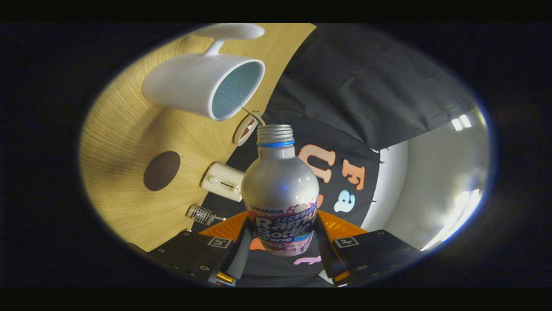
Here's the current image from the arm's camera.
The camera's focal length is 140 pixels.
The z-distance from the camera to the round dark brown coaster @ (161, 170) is 0.187 m.
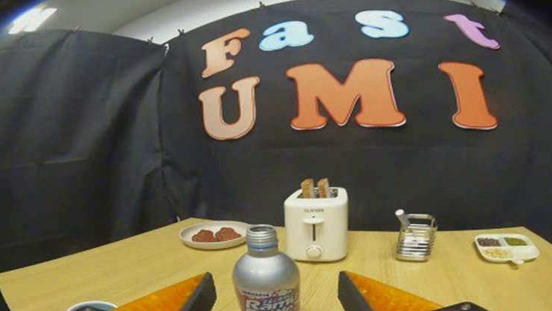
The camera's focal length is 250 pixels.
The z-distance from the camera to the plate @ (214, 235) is 0.678 m.
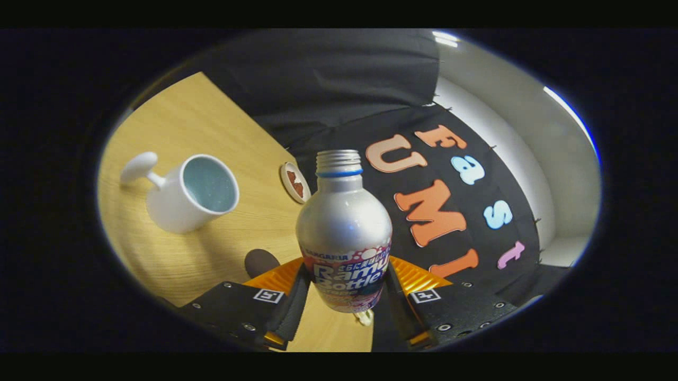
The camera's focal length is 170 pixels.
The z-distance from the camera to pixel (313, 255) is 0.098 m.
